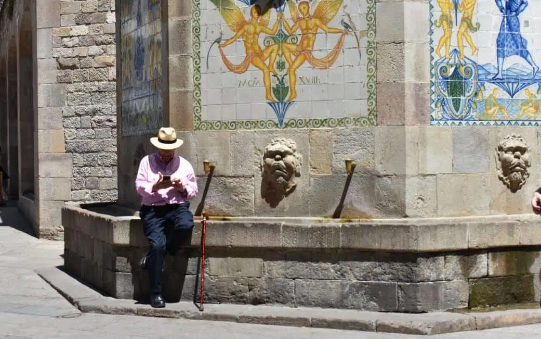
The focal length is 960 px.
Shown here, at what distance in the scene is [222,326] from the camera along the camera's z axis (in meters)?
8.61

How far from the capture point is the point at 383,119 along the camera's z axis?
9.10m

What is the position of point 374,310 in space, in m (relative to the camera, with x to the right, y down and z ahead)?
(0.95, 1.29, 8.80)

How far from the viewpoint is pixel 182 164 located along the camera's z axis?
9.48 meters

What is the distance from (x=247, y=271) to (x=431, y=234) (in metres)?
1.81

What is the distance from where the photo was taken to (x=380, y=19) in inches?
359

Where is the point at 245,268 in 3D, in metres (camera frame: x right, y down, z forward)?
(-0.24, 0.95, 9.21)

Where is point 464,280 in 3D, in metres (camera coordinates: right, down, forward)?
(1.79, 1.03, 8.86)

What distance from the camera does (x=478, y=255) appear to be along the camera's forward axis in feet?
29.3

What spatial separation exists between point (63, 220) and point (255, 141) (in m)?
3.76

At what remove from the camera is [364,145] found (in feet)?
30.0

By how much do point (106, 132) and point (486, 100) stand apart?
911 cm

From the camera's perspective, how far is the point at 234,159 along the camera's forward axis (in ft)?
31.6

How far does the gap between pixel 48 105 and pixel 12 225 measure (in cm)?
390

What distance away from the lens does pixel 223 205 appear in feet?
31.9

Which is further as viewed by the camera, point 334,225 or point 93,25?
point 93,25

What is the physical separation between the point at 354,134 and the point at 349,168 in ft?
1.10

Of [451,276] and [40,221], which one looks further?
[40,221]

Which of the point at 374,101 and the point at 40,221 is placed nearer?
the point at 374,101

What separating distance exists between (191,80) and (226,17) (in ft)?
2.43

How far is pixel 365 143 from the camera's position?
360 inches
